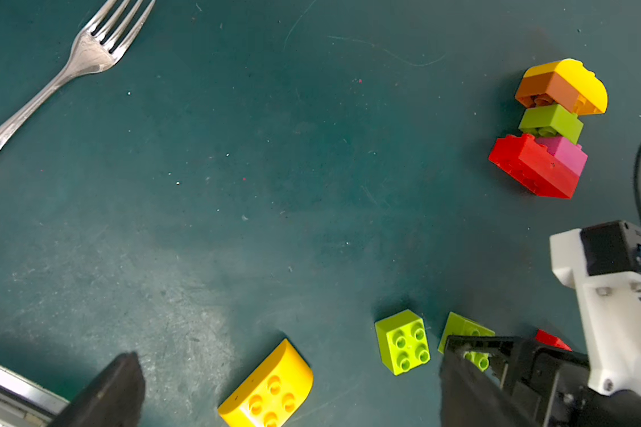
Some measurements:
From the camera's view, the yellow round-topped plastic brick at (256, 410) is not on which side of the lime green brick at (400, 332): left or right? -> right
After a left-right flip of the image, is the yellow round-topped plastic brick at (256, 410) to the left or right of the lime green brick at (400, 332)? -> right
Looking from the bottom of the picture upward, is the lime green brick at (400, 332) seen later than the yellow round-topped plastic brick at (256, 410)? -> yes
